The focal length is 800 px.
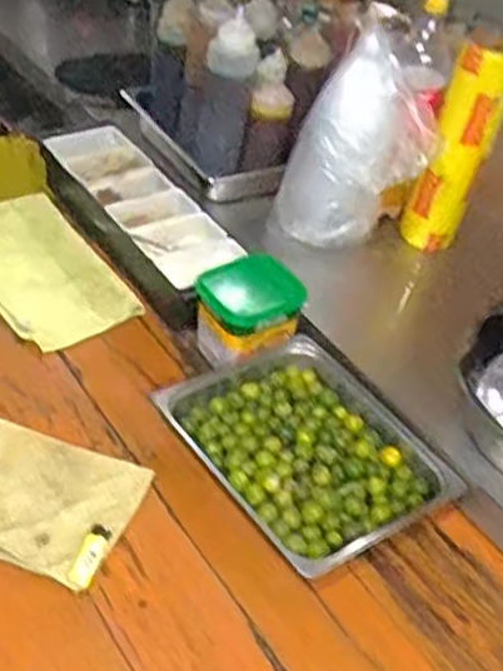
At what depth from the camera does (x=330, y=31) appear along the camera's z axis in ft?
5.993

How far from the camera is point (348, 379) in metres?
1.158

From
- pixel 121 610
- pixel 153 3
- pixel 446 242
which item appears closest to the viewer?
pixel 121 610

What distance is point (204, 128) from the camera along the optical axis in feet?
4.790

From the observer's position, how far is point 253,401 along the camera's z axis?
1.096m

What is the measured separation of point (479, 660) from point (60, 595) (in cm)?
46.8

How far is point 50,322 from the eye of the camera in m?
1.261

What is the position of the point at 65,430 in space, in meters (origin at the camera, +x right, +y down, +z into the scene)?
(-0.257, 0.130, 1.080)

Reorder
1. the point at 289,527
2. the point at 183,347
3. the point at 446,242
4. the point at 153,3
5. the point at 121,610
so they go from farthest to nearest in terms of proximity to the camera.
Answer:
the point at 153,3 → the point at 446,242 → the point at 183,347 → the point at 289,527 → the point at 121,610

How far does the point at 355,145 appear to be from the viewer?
120.7cm

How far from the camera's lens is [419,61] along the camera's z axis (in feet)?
4.466

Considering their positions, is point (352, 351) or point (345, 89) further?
point (352, 351)

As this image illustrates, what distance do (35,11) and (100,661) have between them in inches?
81.59

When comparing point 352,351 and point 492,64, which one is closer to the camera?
point 492,64

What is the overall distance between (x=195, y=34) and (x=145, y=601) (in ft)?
3.210

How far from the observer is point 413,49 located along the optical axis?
4.357 ft

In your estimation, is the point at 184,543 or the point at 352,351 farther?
the point at 352,351

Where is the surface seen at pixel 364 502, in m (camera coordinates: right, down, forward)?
(0.138, 0.205, 0.974)

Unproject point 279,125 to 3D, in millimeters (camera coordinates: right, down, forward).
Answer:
(46, -357, 1425)

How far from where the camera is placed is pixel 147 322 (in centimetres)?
119.9

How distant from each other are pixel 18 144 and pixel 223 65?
69.7cm

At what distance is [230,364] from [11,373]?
12.12 inches

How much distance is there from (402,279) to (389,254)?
0.202 feet
